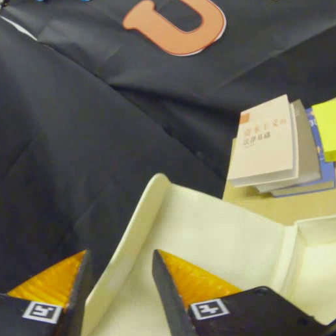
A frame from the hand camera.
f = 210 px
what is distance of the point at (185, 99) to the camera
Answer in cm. Approximately 82.2 cm.
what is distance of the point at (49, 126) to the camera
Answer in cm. Approximately 74.9 cm.
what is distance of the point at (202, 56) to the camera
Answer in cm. Approximately 65.9 cm.
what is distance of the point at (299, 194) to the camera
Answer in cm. Approximately 44.7 cm.
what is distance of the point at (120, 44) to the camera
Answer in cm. Approximately 71.8 cm.
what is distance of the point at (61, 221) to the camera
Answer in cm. Approximately 71.2 cm.
